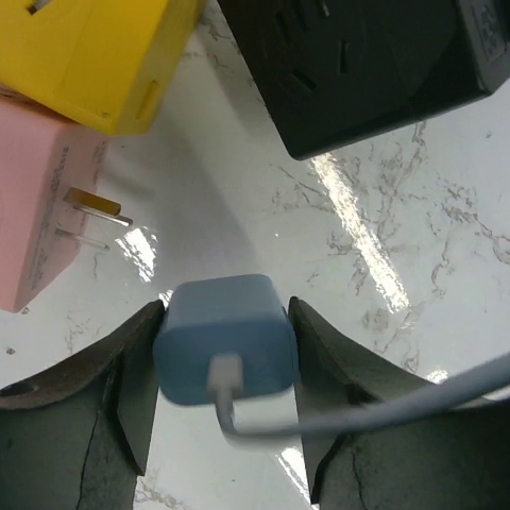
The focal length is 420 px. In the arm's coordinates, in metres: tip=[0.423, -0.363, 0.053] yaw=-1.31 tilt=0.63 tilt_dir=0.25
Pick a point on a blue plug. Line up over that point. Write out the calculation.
Blue plug: at (222, 316)
Spot straight below the gripper: (225, 308)
Error right in the picture ~ -0.001 m
Error up in the picture ~ 0.008 m
Picture right, in the arm's axes = (cos(yaw), sin(yaw)) = (cos(-1.31), sin(-1.31)) = (0.258, -0.966)
Picture up, in the arm's axes = (-sin(yaw), cos(yaw)) = (0.966, 0.258)
Move = error right * picture right + error up * picture up = -0.001 * (0.258, -0.966) + 0.008 * (0.966, 0.258) = (0.007, 0.003) m
Goal = tip + move = (0.423, -0.363) + (0.007, 0.003) = (0.430, -0.360) m
Distance to move = sqrt(0.007**2 + 0.003**2) = 0.008 m
Lined up before moving (within 0.02 m)? 0.008 < 0.02, so yes
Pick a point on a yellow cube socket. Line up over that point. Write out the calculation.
Yellow cube socket: at (98, 61)
Spot straight below the gripper: (225, 308)
Error right in the picture ~ -0.031 m
Error up in the picture ~ 0.077 m
Picture right, in the arm's axes = (cos(yaw), sin(yaw)) = (cos(-1.31), sin(-1.31)) = (0.258, -0.966)
Picture up, in the arm's axes = (-sin(yaw), cos(yaw)) = (0.966, 0.258)
Move = error right * picture right + error up * picture up = -0.031 * (0.258, -0.966) + 0.077 * (0.966, 0.258) = (0.066, 0.050) m
Goal = tip + move = (0.423, -0.363) + (0.066, 0.050) = (0.489, -0.313) m
Distance to move = sqrt(0.066**2 + 0.050**2) = 0.083 m
Lined up before moving (within 0.02 m)? 0.083 >= 0.02, so no
